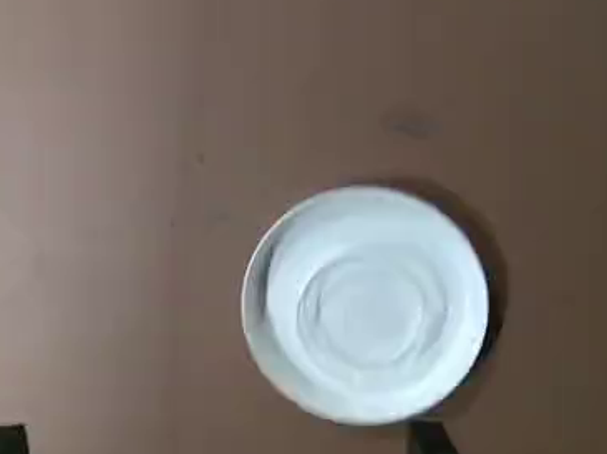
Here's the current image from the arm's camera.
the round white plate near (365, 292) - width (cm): 18.6
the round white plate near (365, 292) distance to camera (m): 0.500
